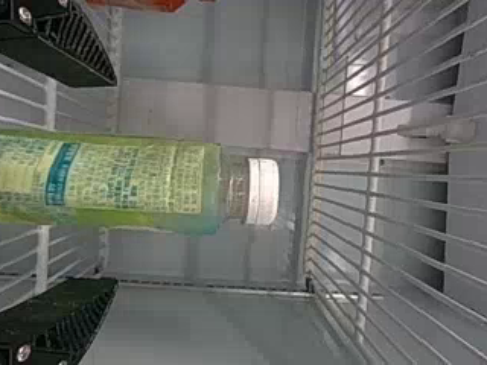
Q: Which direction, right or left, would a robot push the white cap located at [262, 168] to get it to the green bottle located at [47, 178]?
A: Left
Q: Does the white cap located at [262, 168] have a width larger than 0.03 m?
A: No
